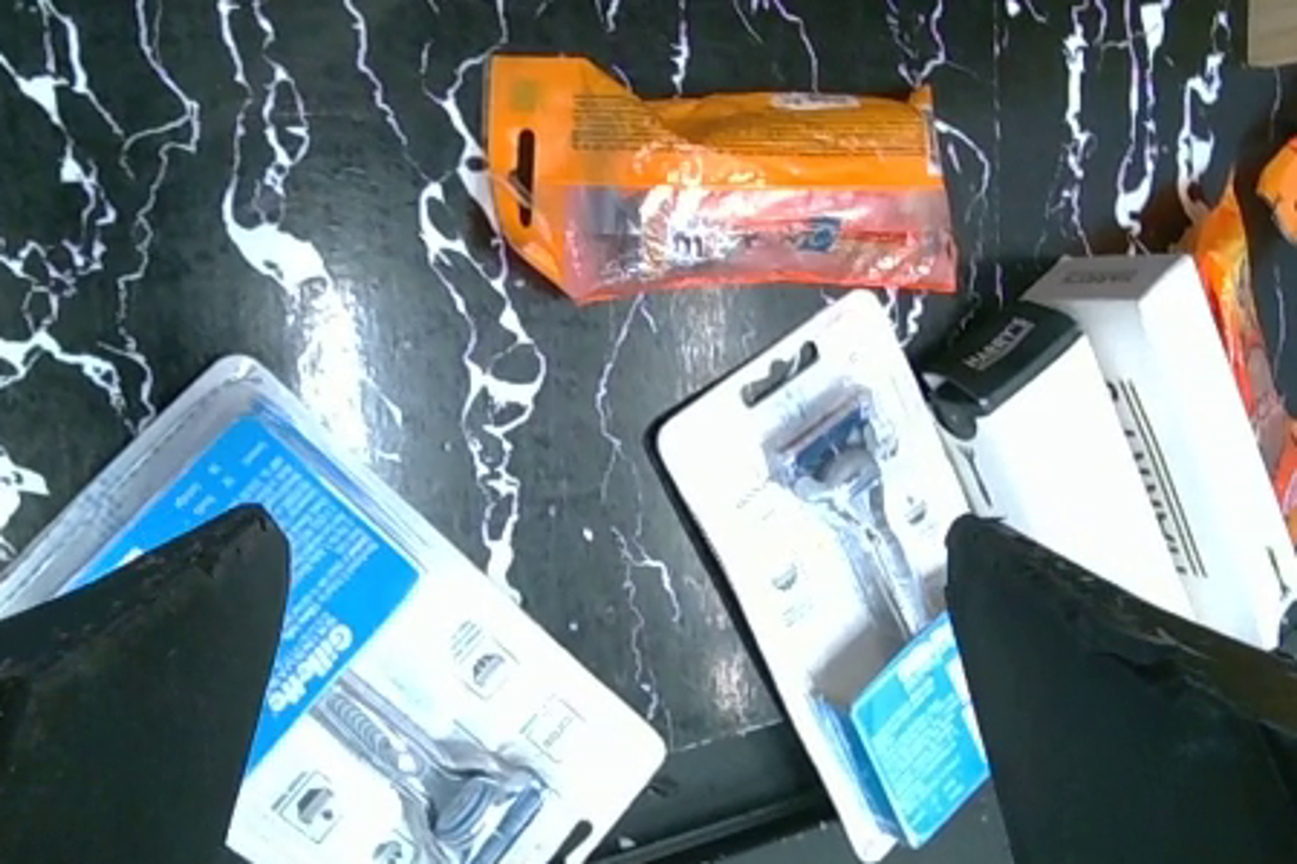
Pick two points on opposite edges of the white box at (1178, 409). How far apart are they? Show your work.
Actual size ≈ 16.2 cm
Opposite edges: (1098, 258), (1287, 612)
Size in pixels = √((1287 - 1098)² + (612 - 258)²) = 401 px
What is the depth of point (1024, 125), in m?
0.437
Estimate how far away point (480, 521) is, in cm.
34.6
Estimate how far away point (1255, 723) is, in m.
0.078
